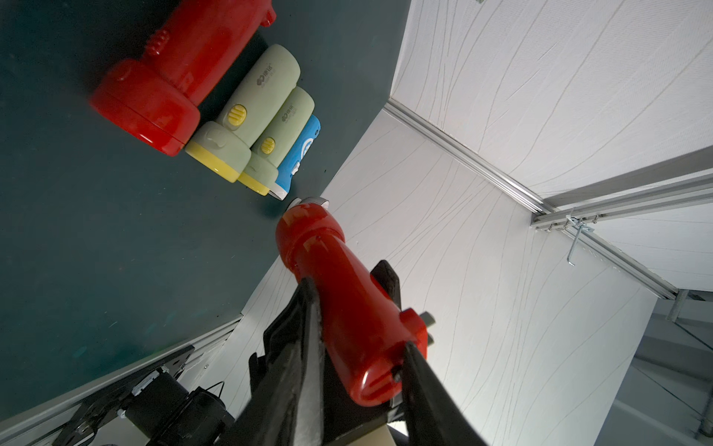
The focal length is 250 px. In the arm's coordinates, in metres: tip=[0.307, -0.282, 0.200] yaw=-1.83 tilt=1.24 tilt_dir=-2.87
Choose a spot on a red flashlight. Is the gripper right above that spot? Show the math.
Red flashlight: at (149, 93)
Spot straight below the gripper: (353, 356)
Offset right in the picture ≈ 0.034 m (as if seen from straight overhead; perspective puts the point's pixel left of the landing spot)
Offset up in the picture ≈ -0.021 m (as if seen from straight overhead; perspective puts the point's pixel above the landing spot)
Picture right, in the arm's axes = (cos(yaw), sin(yaw)) = (cos(-1.83), sin(-1.83)) = (-0.256, -0.967)
Picture up, in the arm's axes = (-sin(yaw), cos(yaw)) = (0.967, -0.256)
Move = offset right · picture right + offset up · picture up = 0.034 · (-0.256, -0.967) + (-0.021) · (0.967, -0.256) = (-0.029, -0.028) m
Target = tip + move = (0.307, -0.282) + (-0.029, -0.028) = (0.278, -0.310) m
Length of the move = √((-0.029)² + (-0.028)²) = 0.040 m
Lined up (within 0.02 m)? 0.040 ≥ 0.02, so no
